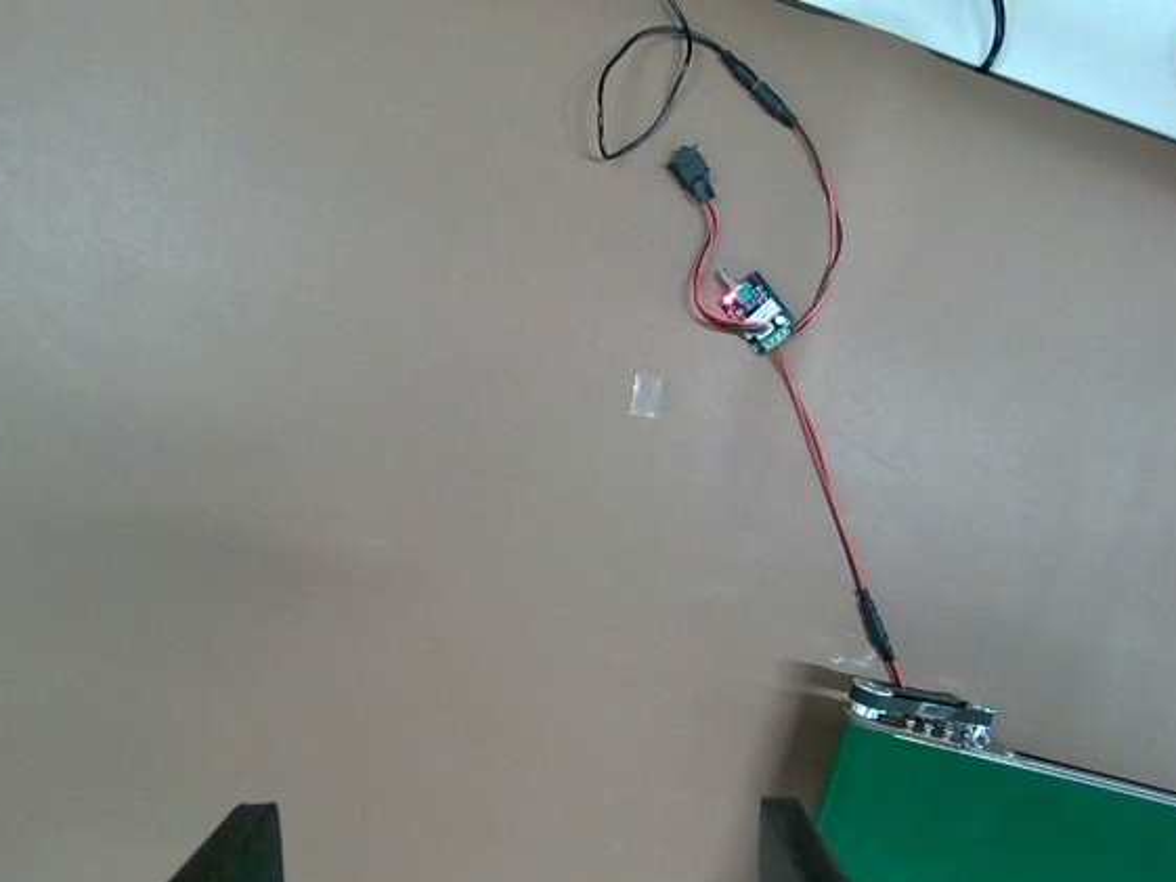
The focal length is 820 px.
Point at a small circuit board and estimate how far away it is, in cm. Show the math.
Position in the image: (749, 302)
Edge pixels: (731, 274), (780, 342)
Apparent size = √((780 − 731)² + (342 − 274)²) = 84 px
Actual size ≈ 5.9 cm
Depth = focal length × actual size ÷ apparent size = 820 × 5.9 ÷ 84 = 57.6 cm
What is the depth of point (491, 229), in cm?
55.7
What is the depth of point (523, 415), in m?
0.57
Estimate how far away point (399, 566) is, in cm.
58.3
